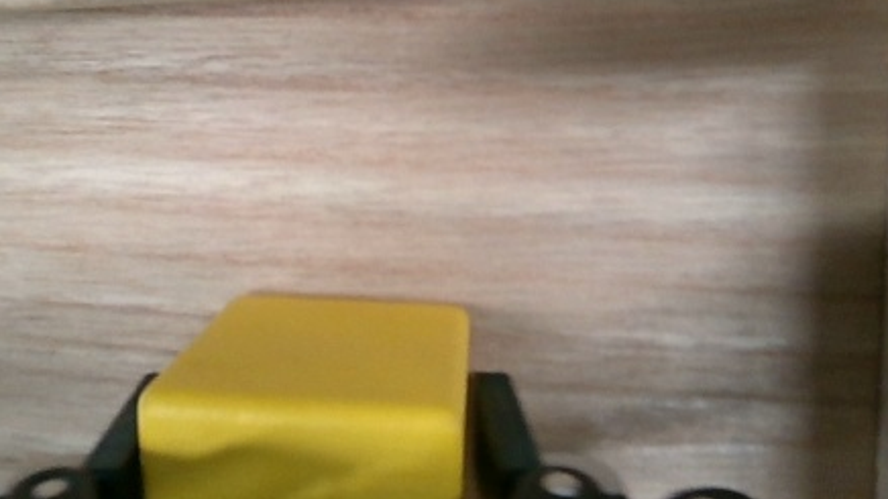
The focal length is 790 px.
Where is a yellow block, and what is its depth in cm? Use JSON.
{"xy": [304, 430], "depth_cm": 12.0}
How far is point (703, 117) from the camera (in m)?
0.158
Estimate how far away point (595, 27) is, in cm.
15.7
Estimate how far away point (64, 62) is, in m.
0.172
